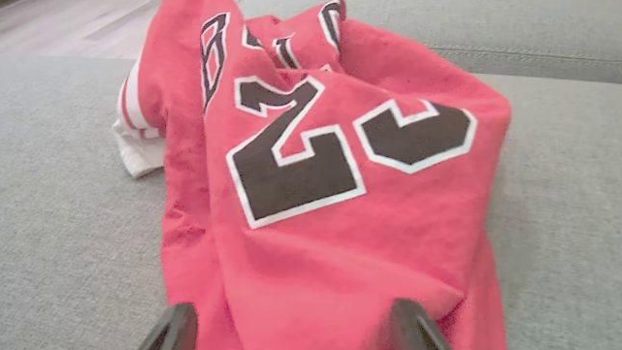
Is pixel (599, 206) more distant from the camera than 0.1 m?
Yes
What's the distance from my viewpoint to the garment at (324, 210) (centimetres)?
Somewhere near 17 cm.
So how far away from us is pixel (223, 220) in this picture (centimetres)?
Its depth is about 17 cm.
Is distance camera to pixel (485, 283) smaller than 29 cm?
Yes
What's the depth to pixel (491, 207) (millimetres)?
Pixel (491, 207) sits about 221 mm away.
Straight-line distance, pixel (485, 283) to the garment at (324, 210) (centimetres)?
Roughly 6 cm.
